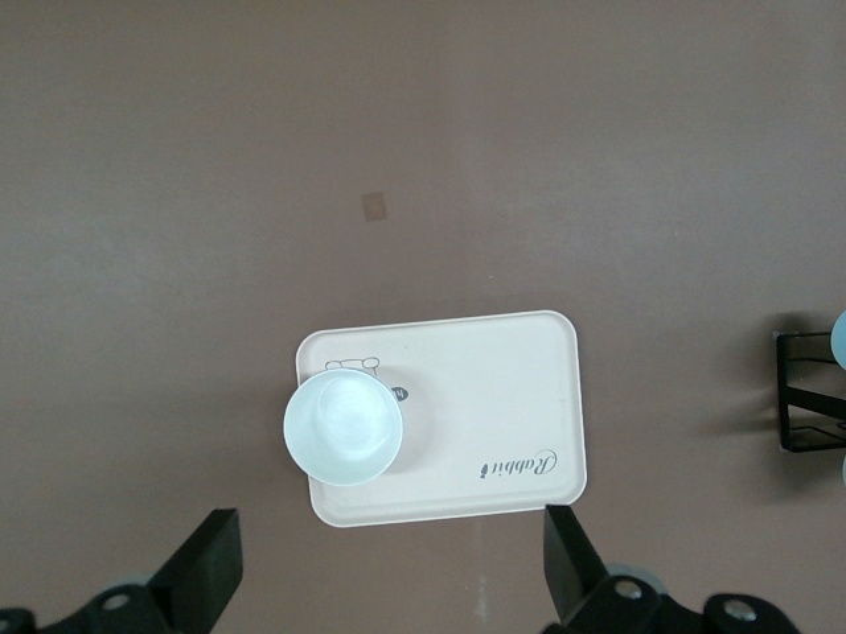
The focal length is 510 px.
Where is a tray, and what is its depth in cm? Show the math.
Position in the image: (485, 386)
Edges: (433, 322), (451, 516)
Size in the image = √((451 − 433)² + (516 − 322)²) = 195 px
Real size ≈ 22.0 cm
Depth = focal length × real size / size in the image = 510 × 22.0 / 195 = 57.5 cm
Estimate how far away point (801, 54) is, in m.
0.547
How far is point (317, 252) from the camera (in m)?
0.559
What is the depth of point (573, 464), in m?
0.571
